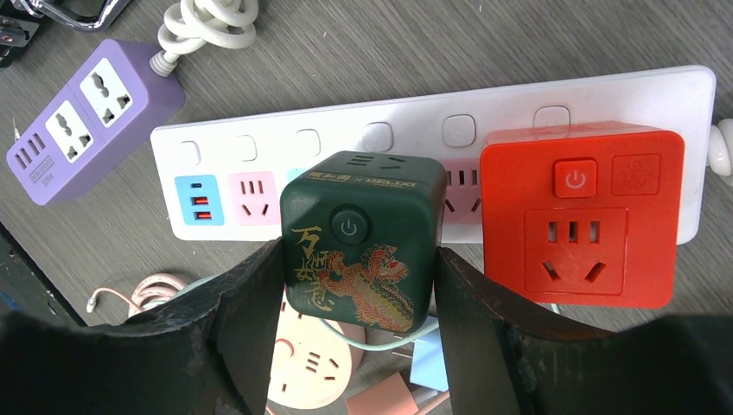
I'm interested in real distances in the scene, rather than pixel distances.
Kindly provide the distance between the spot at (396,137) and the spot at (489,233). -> 8.2 cm
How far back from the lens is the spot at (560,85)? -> 16.7 cm
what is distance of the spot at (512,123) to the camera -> 17.7 cm
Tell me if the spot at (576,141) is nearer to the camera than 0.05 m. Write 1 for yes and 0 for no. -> 0
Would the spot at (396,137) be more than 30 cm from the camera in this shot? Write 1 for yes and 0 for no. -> 0
